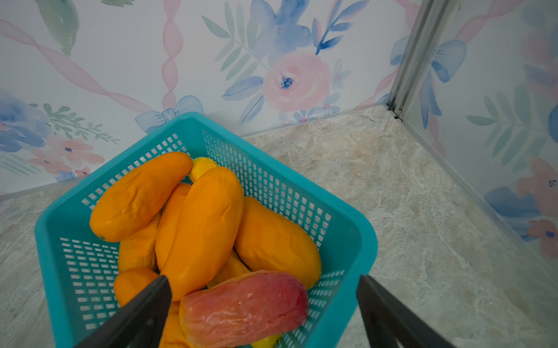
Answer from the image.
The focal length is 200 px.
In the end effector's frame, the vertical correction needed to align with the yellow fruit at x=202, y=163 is 54 millimeters down.
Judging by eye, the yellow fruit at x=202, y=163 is 352 millimeters from the camera.
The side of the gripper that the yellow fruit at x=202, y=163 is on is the left.
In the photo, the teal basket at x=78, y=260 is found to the left of the gripper.
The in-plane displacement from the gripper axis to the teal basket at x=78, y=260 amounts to 241 millimeters left and 115 millimeters down.
